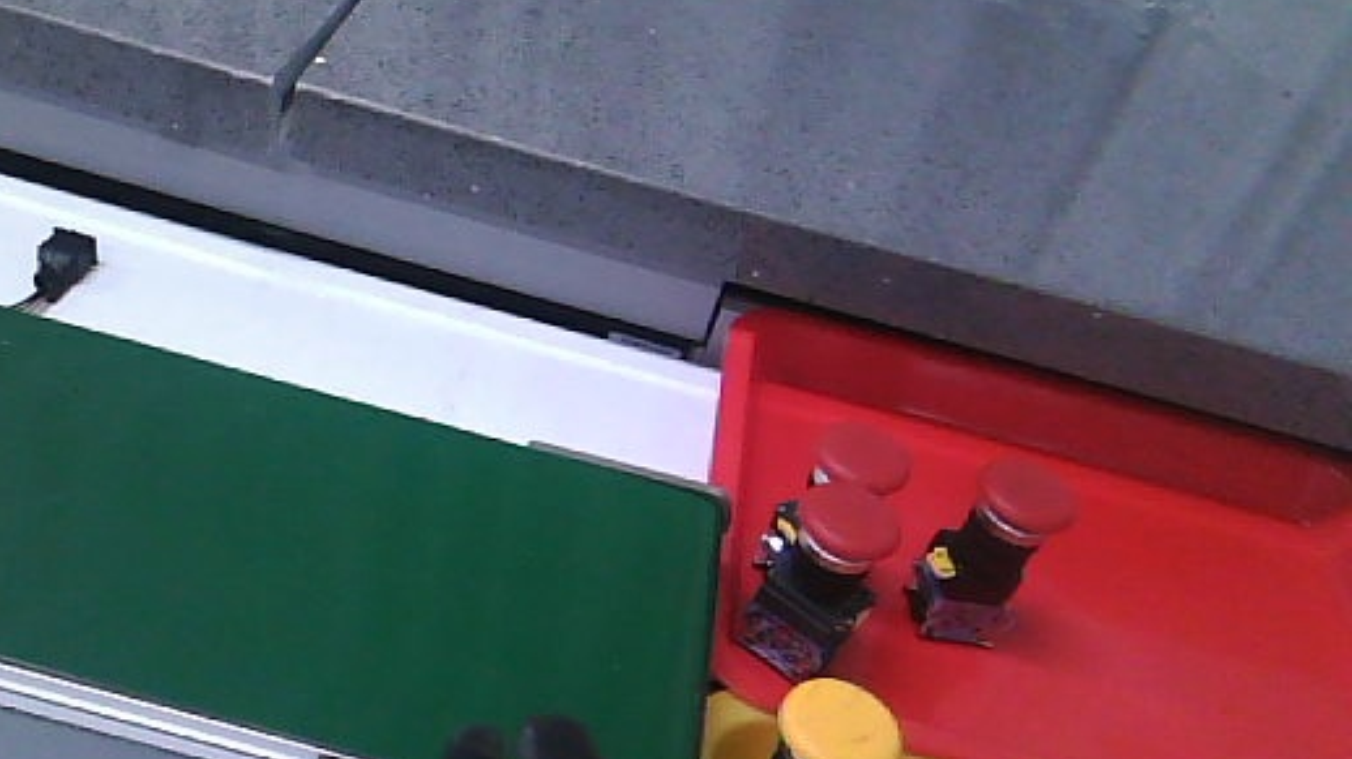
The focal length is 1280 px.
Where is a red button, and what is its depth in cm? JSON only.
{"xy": [862, 455], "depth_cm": 49.3}
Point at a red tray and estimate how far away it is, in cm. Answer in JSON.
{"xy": [1175, 663], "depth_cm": 55.0}
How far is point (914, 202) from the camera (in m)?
0.613
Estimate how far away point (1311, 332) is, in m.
0.588
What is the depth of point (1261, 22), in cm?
90.7
